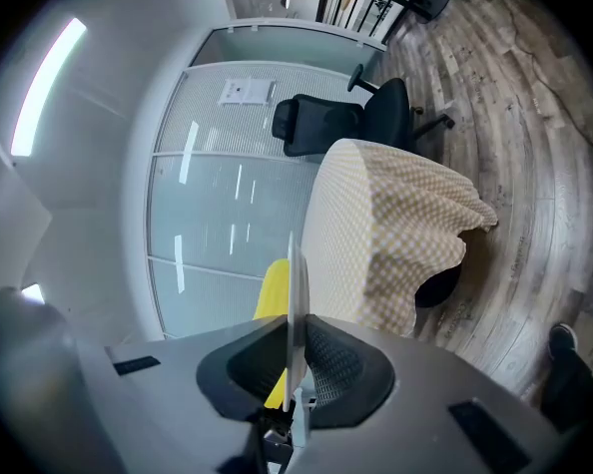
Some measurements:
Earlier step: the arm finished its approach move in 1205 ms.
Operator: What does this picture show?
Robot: A gripper holds a thin white plate-like object beside a table with a checkered cloth, in a room with a wood-look floor, a black office chair and a glass partition.
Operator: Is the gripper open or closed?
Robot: Closed on an object
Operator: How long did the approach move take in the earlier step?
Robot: The approach move took 1205 ms.
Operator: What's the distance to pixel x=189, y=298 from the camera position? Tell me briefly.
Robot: From where the picture was taken, pixel x=189, y=298 is about 135.1 centimetres away.
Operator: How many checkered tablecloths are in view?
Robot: Just one
